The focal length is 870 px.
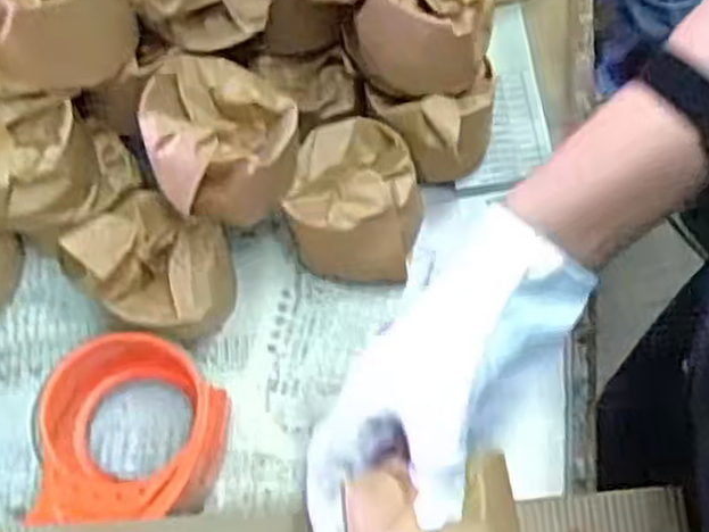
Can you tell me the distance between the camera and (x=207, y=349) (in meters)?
0.512

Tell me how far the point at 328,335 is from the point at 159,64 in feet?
0.569

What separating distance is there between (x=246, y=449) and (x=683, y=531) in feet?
0.792

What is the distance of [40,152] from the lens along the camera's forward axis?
0.453 metres

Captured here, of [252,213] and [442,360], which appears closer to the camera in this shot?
[442,360]

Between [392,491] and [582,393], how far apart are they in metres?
0.168

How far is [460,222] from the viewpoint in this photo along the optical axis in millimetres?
531

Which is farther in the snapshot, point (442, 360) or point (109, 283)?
point (109, 283)

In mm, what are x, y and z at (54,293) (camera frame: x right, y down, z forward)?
(-175, 17, 530)

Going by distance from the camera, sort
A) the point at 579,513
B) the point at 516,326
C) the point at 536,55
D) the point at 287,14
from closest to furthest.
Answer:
the point at 516,326 → the point at 579,513 → the point at 287,14 → the point at 536,55

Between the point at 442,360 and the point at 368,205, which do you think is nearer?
the point at 442,360

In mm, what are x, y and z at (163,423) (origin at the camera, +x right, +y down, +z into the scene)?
(-106, 89, 498)

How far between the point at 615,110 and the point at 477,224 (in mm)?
167

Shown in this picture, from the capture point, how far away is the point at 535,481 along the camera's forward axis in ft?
1.538

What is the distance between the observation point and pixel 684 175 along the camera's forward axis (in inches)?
14.33

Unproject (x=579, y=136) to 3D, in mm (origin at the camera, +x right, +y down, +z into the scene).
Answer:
(99, -56, 375)

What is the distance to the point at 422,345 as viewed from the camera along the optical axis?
385 millimetres

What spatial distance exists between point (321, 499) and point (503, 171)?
0.248 metres

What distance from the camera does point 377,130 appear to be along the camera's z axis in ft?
1.662

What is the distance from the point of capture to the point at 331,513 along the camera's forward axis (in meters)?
0.389

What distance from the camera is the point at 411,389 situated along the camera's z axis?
1.233ft

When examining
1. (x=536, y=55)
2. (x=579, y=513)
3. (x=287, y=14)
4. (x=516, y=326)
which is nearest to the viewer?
(x=516, y=326)

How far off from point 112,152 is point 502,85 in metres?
0.242
